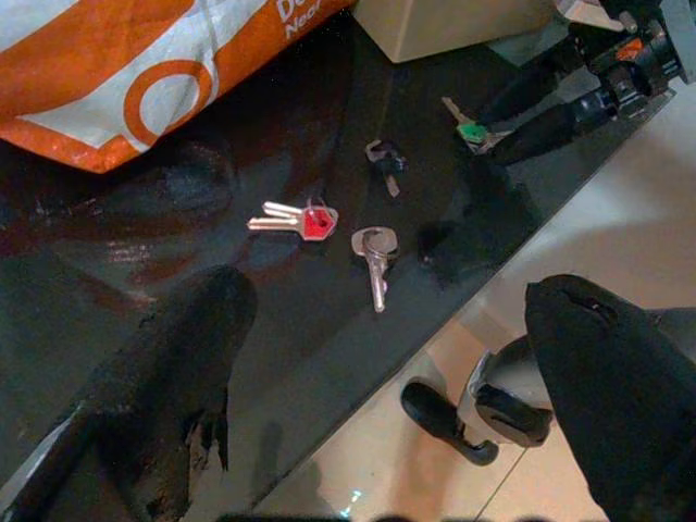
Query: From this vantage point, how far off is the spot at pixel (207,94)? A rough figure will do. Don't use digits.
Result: two hundred seventy-three millimetres
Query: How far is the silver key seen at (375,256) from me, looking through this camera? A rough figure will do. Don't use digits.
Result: two hundred fifty-eight millimetres
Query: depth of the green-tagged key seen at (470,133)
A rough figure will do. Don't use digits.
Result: three hundred thirteen millimetres
